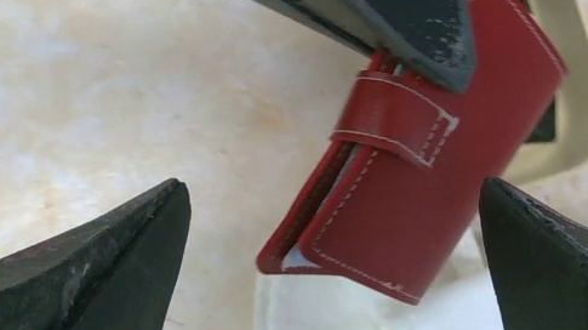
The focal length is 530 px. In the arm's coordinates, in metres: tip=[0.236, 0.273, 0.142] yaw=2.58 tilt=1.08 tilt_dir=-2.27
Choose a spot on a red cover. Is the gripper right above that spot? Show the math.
Red cover: at (378, 218)
Where the gripper would land: (332, 189)
Gap right in the image ≈ 0.016 m
Gap up in the image ≈ -0.009 m
Image right, in the arm's axes = (cos(yaw), sin(yaw)) = (cos(2.58), sin(2.58)) = (-0.846, 0.533)
Image up, in the arm's axes = (-sin(yaw), cos(yaw)) = (-0.533, -0.846)
Move = gap right × image right + gap up × image up = 0.016 × (-0.846, 0.533) + (-0.009) × (-0.533, -0.846) = (-0.009, 0.016) m
New position = tip + move = (0.236, 0.273) + (-0.009, 0.016) = (0.227, 0.289) m
Distance to move = √((-0.009)² + 0.016²) = 0.018 m
Lined up (within 0.02 m)? 0.018 < 0.02, so yes
